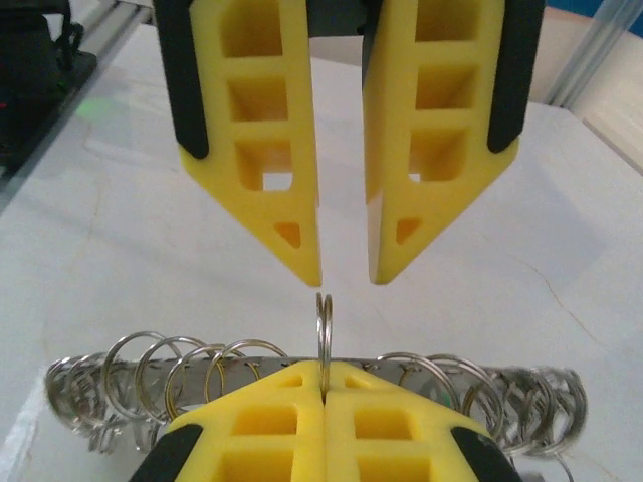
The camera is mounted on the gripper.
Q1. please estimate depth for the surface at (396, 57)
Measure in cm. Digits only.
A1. 6.8

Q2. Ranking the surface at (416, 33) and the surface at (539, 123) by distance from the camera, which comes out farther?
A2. surface at (539, 123)

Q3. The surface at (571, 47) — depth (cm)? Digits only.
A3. 68.0

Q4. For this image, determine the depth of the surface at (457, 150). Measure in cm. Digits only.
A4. 7.6

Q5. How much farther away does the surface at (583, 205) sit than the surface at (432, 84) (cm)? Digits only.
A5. 37.3

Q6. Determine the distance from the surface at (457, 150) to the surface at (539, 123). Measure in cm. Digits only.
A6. 63.9

